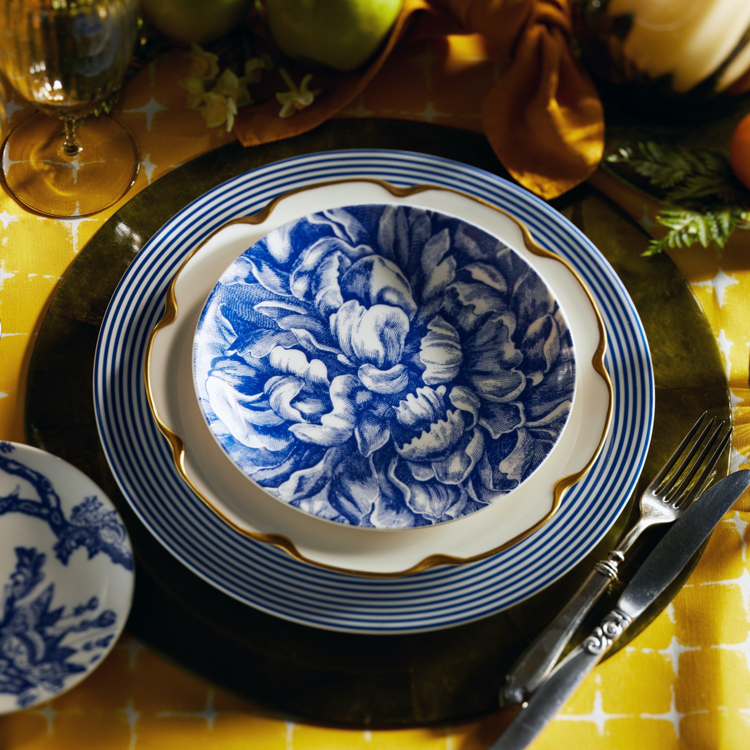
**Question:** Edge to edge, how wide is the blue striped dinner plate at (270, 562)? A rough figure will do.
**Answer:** 26cm wide.

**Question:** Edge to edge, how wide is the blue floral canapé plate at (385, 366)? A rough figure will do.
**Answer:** 19cm wide.

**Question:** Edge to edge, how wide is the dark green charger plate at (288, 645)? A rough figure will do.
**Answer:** 34cm wide.

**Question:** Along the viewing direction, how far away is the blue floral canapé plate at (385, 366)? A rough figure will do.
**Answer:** Approximately 48cm.

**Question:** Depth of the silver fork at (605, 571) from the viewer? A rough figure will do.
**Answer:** It's about 46cm away.

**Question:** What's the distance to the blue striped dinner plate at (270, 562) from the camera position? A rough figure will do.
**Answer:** That's 44cm.

